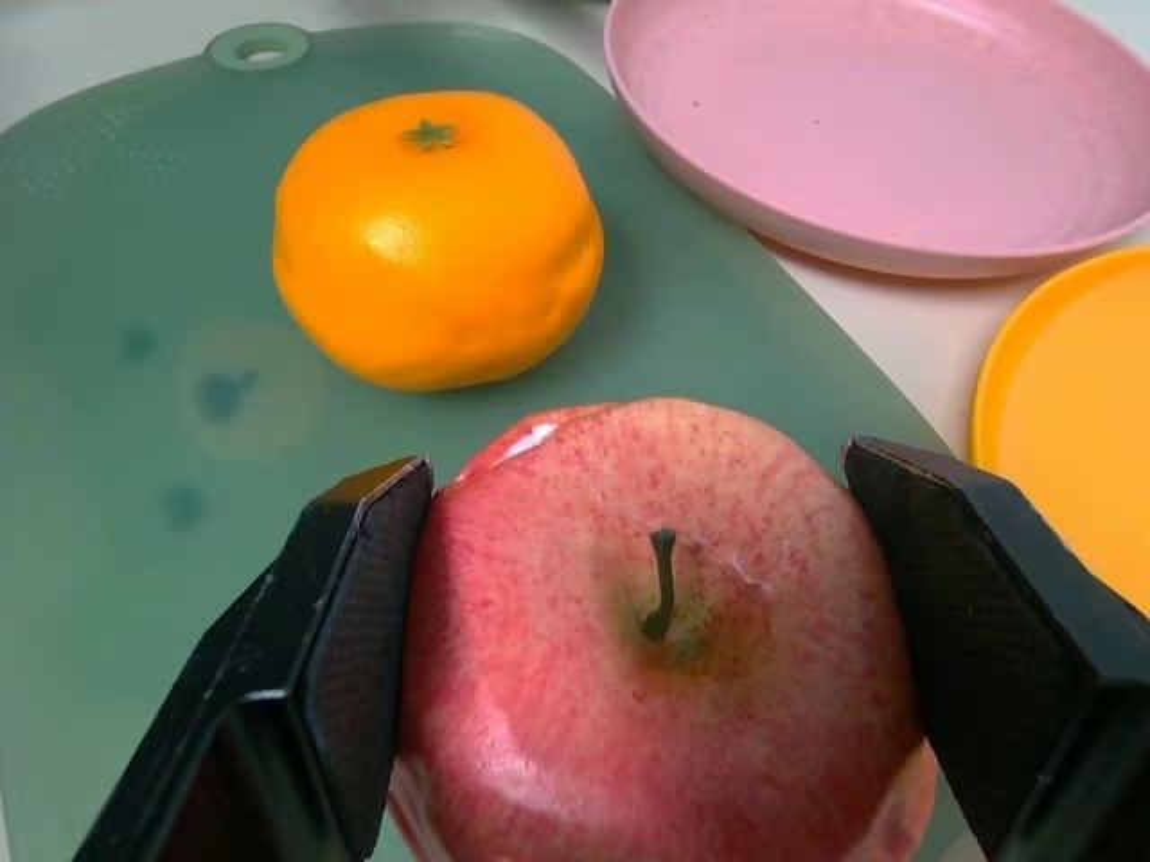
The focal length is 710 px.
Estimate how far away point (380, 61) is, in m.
0.27
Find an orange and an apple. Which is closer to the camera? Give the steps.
Orange: at (437, 246), depth ≈ 14.4 cm
Apple: at (656, 665), depth ≈ 7.6 cm
Depths: 7.6 < 14.4
Answer: apple
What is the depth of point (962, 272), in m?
0.21
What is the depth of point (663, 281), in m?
0.21
